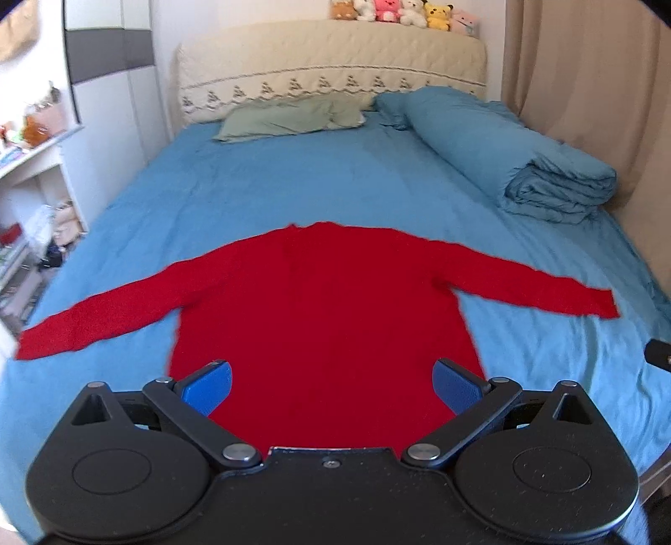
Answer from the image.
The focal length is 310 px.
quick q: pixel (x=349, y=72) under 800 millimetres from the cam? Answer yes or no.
no
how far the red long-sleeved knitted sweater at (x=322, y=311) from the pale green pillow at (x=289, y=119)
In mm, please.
1064 millimetres
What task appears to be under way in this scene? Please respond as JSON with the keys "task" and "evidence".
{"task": "Probably folding a sweater", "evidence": "A red sweater is spread flat on the bed with its sleeves extended, and two gripper arms are positioned near its lower edge."}
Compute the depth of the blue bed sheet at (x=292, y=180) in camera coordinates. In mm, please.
827 millimetres
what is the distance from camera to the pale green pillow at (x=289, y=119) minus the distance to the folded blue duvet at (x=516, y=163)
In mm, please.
564 millimetres
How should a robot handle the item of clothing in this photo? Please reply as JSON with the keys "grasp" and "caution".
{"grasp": "Pinch the fabric gently at a sleeve or along the hem.", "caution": "Avoid pulling hard, as the fabric could stretch or snag."}
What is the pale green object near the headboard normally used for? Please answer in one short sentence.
It is a pillow, which is normally used to support a person's head while resting or sleeping.
